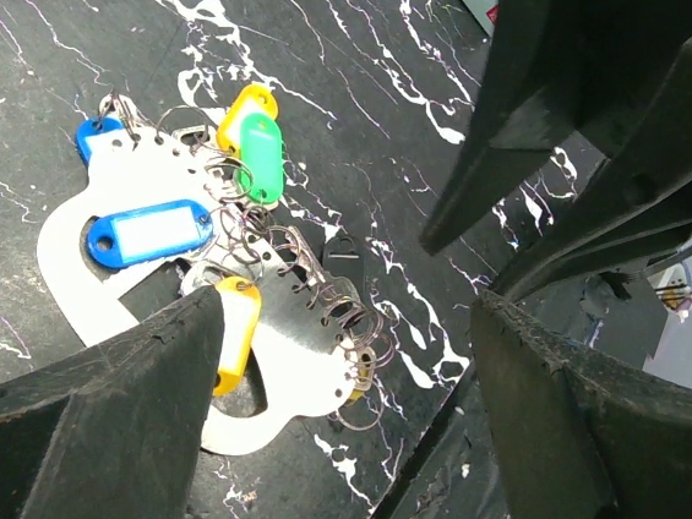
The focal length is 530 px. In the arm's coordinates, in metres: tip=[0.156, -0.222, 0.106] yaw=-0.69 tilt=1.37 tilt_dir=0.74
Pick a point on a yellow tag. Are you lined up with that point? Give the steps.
Yellow tag: at (256, 102)
Where the gripper would land if it went straight down: (215, 355)
Error right in the image ~ 0.003 m
Error up in the image ~ 0.128 m
Image right, in the arm's axes = (cos(yaw), sin(yaw)) = (cos(-0.69), sin(-0.69)) = (0.771, -0.637)
Image up, in the arm's axes = (-sin(yaw), cos(yaw)) = (0.637, 0.771)
Move = error right * image right + error up * image up = 0.003 * (0.771, -0.637) + 0.128 * (0.637, 0.771) = (0.084, 0.097) m
Target = tip + move = (0.156, -0.222) + (0.084, 0.097) = (0.240, -0.125) m
Distance to move = sqrt(0.084**2 + 0.097**2) = 0.128 m
Lined up (within 0.02 m)? 0.128 >= 0.02, so no
